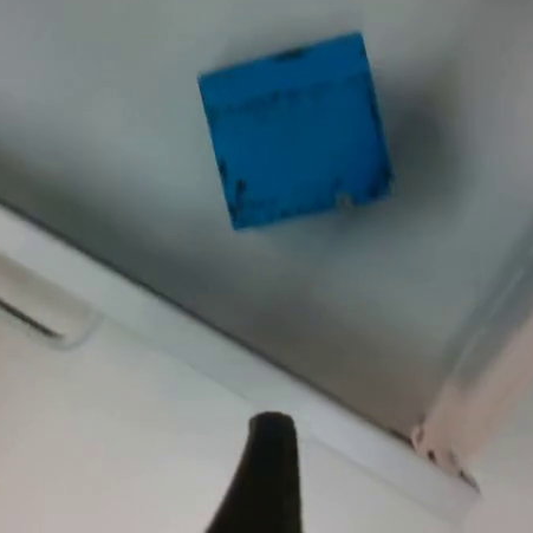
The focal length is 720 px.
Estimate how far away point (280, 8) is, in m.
0.280
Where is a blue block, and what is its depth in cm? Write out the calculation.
Position in the image: (293, 116)
Edge pixels: (215, 151), (379, 114)
Size in pixels = √((379 - 215)² + (151 - 114)²) = 168 px
Physical size ≈ 5.1 cm
Depth = focal length · physical size / size in pixels = 720 · 5.1 / 168 = 21.9 cm
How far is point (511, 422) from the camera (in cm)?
26.7
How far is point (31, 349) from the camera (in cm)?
27.5
